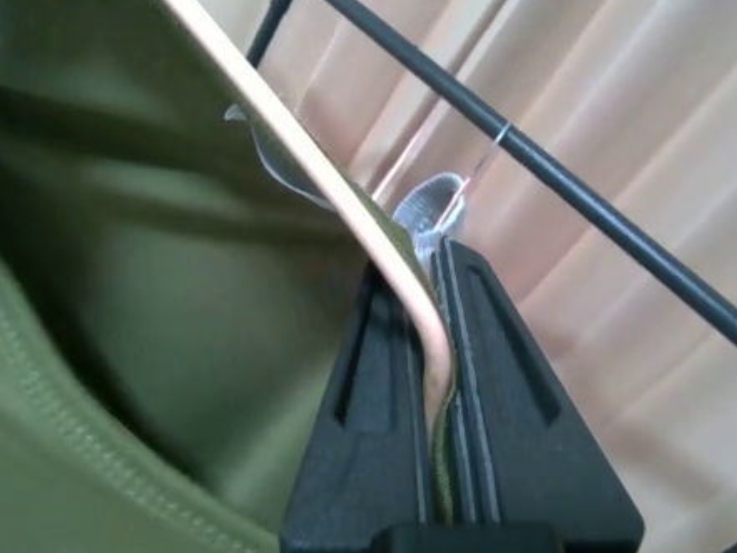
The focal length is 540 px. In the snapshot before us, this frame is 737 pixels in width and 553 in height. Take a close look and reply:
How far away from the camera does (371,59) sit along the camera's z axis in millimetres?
784

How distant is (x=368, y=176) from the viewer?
2.771ft

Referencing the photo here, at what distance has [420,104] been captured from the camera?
76.8 cm

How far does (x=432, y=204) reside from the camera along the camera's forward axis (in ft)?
1.95

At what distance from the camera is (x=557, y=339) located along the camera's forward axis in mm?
700

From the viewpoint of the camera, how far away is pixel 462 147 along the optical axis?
29.22 inches

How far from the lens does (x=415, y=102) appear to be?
772 millimetres

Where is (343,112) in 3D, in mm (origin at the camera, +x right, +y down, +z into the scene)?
(-38, -249, 831)

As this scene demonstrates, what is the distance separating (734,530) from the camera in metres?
0.57

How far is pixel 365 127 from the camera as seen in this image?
82.4 centimetres
